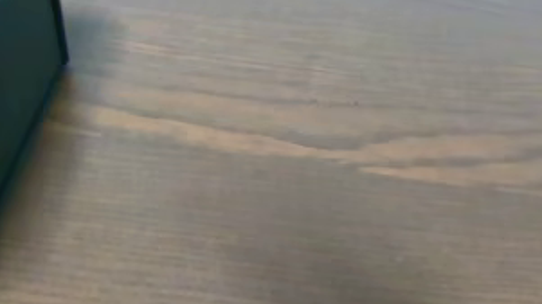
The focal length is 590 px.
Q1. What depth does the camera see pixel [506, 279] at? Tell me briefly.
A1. Pixel [506, 279] appears at a camera distance of 27.5 centimeters.

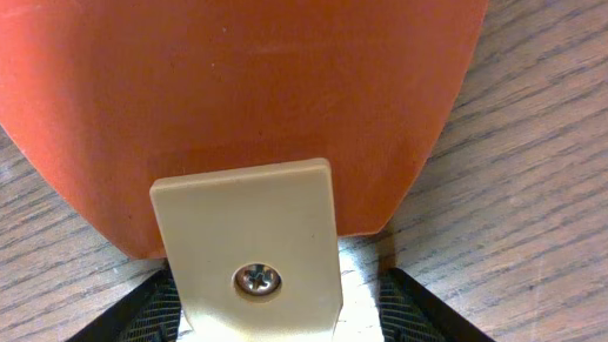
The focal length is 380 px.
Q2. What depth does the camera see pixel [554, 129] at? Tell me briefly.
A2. Pixel [554, 129] appears at a camera distance of 8.6 centimeters.

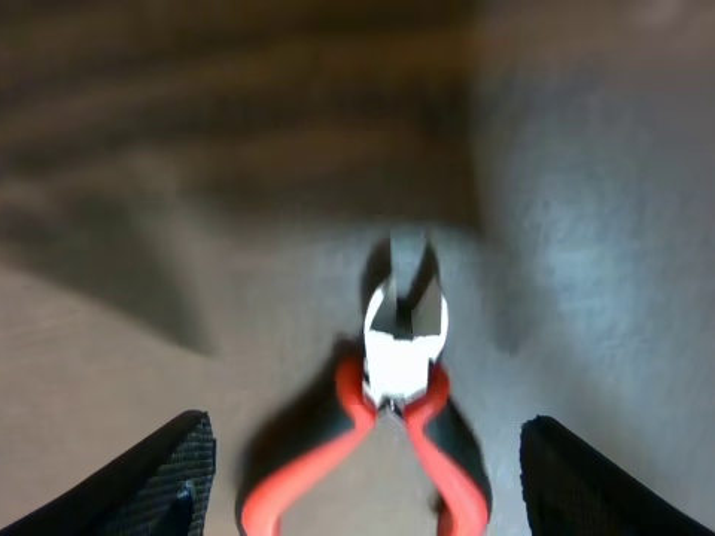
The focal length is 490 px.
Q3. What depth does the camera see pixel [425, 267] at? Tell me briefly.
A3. Pixel [425, 267] appears at a camera distance of 9.4 centimeters.

